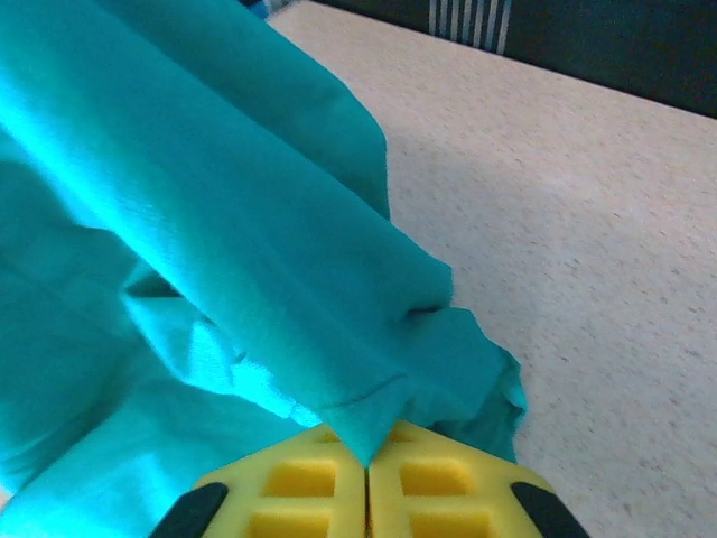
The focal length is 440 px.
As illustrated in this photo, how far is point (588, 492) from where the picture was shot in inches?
10.91

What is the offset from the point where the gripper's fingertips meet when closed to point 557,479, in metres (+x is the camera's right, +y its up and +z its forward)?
(0.127, -0.100, 0.191)

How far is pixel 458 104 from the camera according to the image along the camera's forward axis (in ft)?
1.715

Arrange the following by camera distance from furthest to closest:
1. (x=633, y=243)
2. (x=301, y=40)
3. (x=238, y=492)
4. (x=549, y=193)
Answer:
(x=301, y=40), (x=549, y=193), (x=633, y=243), (x=238, y=492)

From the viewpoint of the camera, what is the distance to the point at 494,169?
45.3 centimetres

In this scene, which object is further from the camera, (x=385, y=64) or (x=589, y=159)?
(x=385, y=64)

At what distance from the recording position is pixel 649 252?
0.375 metres

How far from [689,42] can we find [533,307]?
1.080 feet

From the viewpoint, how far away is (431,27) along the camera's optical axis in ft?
2.026

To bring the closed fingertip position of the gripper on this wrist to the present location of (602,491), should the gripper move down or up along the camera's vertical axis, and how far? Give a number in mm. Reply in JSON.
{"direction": "down", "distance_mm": 104}

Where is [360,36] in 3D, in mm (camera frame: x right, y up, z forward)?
(0, 350, 644)

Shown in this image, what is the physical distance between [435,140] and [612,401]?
31.5 cm

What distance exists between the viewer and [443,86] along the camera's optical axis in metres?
0.547

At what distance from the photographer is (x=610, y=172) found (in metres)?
0.433

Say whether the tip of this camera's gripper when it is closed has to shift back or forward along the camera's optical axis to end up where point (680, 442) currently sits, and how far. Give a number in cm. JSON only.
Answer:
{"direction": "forward", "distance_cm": 19.5}

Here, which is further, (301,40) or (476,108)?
(301,40)

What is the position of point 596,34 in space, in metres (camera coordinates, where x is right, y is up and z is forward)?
(0.264, 0.267, 0.484)

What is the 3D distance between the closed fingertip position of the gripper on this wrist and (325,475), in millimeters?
23

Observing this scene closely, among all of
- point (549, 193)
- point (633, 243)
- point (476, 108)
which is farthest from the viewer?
point (476, 108)

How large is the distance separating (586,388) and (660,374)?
55mm

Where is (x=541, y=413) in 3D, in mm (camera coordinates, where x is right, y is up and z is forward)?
(128, -99, 309)

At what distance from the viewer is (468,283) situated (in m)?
0.378

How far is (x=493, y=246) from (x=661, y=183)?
181 mm

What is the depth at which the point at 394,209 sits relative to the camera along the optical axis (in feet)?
1.435

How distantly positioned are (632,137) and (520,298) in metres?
0.243

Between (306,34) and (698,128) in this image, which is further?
(306,34)
